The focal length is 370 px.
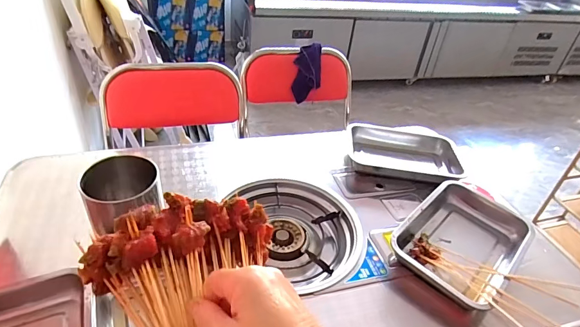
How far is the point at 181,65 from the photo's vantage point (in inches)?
44.02

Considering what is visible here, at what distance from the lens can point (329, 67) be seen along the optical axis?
1.35 m

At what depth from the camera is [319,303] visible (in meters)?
0.69

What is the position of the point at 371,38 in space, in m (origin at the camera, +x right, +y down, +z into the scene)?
(0.571, -0.874, 2.617)

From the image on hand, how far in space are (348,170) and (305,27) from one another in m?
1.69

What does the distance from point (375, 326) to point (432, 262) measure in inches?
7.38

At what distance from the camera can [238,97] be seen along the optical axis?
3.901 ft

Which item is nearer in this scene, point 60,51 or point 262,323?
point 262,323

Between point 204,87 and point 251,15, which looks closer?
point 204,87

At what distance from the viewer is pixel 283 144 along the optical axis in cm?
109.0

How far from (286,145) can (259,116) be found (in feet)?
5.01

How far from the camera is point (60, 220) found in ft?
2.64

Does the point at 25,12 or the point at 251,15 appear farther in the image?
the point at 251,15

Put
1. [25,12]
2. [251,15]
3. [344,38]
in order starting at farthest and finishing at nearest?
[344,38], [251,15], [25,12]

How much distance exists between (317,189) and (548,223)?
1.74 m

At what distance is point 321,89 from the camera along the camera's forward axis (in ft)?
4.44

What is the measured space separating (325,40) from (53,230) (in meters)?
2.13

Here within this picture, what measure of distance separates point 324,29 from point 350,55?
31.1 centimetres

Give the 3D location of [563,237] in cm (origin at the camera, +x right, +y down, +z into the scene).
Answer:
(141.6, 38.4, 192.9)

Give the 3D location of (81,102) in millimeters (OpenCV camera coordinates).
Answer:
(-891, -260, 1598)

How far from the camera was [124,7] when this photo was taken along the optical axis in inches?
56.26

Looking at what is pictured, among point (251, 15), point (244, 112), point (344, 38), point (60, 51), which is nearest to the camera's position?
point (244, 112)

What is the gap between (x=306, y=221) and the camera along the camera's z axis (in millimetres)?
892
